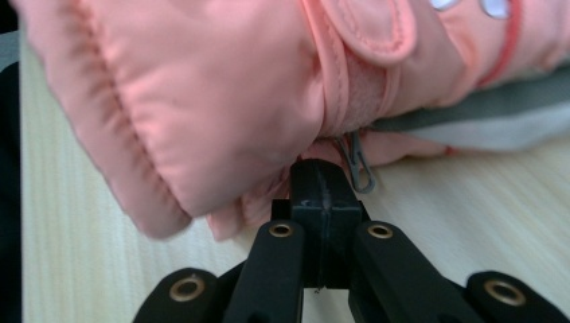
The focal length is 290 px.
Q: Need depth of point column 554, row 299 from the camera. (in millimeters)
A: Roughly 101 mm.
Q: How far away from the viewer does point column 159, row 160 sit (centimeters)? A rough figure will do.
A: That's 8 cm.
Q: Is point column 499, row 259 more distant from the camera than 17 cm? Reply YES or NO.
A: NO.
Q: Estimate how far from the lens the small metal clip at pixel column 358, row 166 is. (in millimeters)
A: That's 117 mm.
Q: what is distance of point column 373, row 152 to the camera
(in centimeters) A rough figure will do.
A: Estimated at 12 cm.
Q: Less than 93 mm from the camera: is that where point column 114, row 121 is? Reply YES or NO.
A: YES.
